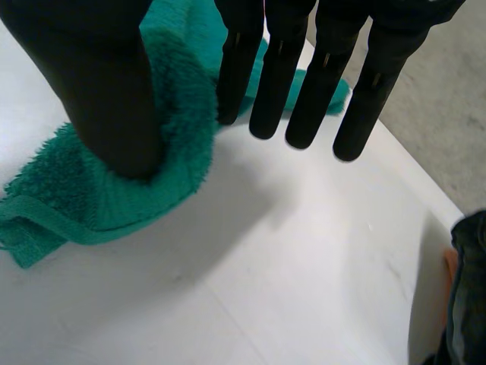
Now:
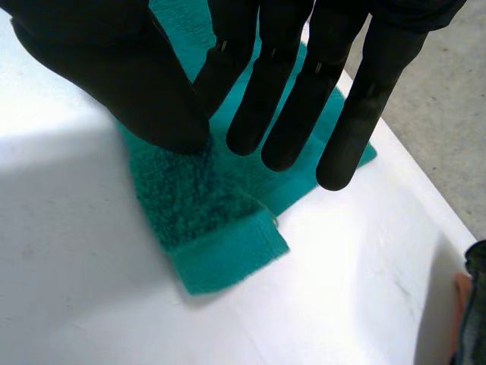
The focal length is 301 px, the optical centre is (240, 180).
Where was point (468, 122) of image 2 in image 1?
[447, 100]
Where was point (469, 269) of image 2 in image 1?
[456, 245]
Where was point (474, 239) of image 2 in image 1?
[461, 214]
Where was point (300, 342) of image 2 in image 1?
[297, 336]
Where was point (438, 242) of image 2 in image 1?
[426, 221]
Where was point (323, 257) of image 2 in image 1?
[314, 250]
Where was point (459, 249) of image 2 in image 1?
[447, 225]
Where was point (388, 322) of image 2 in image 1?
[381, 306]
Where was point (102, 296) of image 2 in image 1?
[98, 316]
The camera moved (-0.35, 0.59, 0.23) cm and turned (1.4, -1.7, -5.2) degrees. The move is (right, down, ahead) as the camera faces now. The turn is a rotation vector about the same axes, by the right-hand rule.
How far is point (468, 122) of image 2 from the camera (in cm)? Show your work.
Match in image 1: (447, 100)
Lens distortion: small
With the camera's turn undone = (447, 100) rotated by (-1.4, 1.7, 5.2) degrees = (465, 126)
Disparity in y = 126 - 122 = 4 px, too small to triangulate
Depth by eye ≈ 50.5 cm
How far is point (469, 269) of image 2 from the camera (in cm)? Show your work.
Match in image 1: (456, 245)
Lens distortion: small
With the camera's turn undone = (456, 245) rotated by (-1.4, 1.7, 5.2) degrees = (464, 275)
Disparity in y = 275 - 269 = 6 px, too small to triangulate
Depth by eye ≈ 26.2 cm
